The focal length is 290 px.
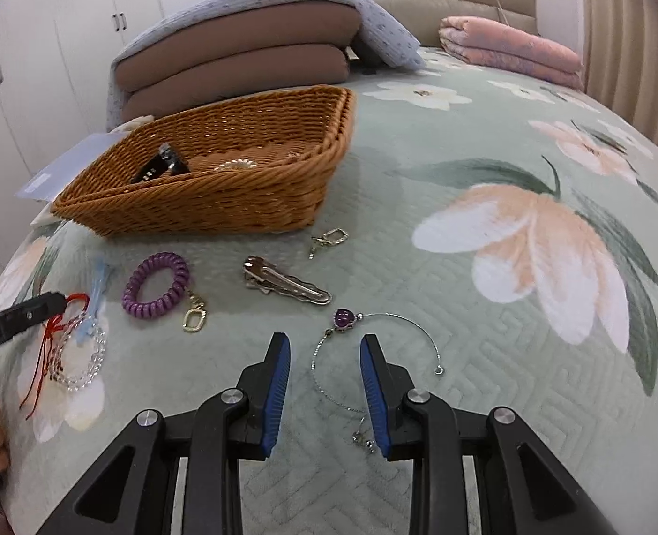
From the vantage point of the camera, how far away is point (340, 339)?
0.14 meters

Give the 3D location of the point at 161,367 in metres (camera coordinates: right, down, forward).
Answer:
(-0.094, 0.056, 0.136)

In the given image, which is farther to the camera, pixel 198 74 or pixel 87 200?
pixel 198 74

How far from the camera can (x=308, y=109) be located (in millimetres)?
263

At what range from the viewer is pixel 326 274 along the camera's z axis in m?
0.17

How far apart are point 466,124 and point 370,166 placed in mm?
186

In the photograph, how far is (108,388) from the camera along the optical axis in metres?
0.13

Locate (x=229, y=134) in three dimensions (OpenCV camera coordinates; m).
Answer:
(-0.111, -0.150, 0.286)

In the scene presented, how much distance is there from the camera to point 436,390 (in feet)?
0.38

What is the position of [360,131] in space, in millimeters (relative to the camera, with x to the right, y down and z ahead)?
(38, -161, 313)

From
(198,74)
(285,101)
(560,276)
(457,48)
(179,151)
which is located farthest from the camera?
(457,48)

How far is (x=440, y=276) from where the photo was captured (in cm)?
15.8

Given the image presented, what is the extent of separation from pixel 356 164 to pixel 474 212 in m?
0.12

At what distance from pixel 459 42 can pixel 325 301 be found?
4.278 feet

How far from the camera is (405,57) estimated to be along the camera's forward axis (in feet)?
1.76

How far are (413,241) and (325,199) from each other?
0.08 meters

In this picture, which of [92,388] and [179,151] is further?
[179,151]

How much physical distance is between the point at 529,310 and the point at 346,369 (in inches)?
4.29

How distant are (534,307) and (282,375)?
0.464ft

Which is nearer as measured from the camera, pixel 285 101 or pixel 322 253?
pixel 322 253

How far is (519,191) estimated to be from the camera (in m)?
0.21

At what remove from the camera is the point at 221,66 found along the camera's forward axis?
20.02 inches

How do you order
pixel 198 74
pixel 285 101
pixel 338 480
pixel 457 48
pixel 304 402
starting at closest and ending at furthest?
1. pixel 338 480
2. pixel 304 402
3. pixel 285 101
4. pixel 198 74
5. pixel 457 48
